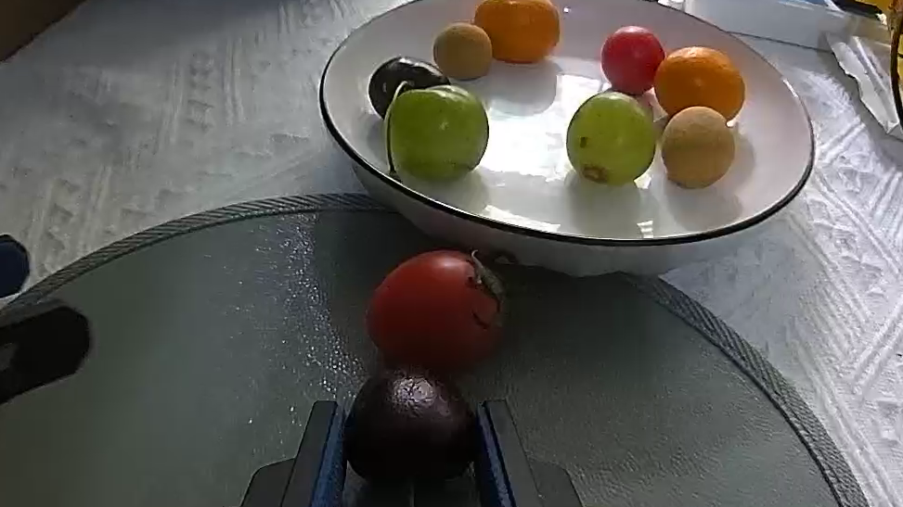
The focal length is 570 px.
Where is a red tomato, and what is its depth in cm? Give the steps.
Position in the image: (433, 315)
Edges: (372, 297), (501, 322)
Apparent size = √((501 - 372)² + (322 - 297)²) = 131 px
Physical size ≈ 3.1 cm
Distance = focal length × physical size / apparent size = 570 × 3.1 / 131 = 13.5 cm
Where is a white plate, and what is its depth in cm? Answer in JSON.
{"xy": [526, 207], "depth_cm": 17.5}
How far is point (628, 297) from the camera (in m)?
0.158
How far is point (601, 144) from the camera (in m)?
0.163
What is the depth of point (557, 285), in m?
0.163
